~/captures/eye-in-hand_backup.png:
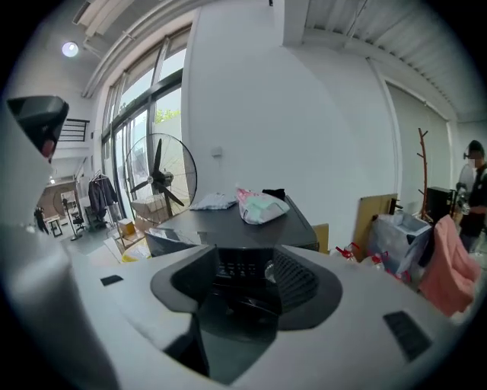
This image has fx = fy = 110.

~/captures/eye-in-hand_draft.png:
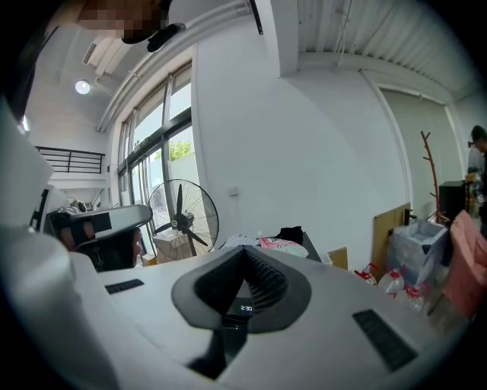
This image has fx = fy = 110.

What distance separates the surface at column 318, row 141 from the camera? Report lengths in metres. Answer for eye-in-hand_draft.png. 1.1 metres
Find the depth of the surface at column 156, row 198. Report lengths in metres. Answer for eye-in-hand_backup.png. 1.3 metres
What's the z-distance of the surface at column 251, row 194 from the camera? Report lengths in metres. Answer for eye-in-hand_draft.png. 1.4 metres
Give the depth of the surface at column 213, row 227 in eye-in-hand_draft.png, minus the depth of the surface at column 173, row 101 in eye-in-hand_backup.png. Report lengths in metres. -0.3 metres
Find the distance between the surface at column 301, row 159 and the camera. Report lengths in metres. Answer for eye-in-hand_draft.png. 1.2 metres
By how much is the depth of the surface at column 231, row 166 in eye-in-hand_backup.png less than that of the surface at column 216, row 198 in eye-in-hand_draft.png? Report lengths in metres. 0.2 metres
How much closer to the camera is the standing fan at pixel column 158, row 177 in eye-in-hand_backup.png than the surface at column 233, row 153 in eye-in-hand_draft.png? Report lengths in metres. 0.4 metres
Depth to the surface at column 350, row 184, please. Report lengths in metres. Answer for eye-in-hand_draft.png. 1.1 metres
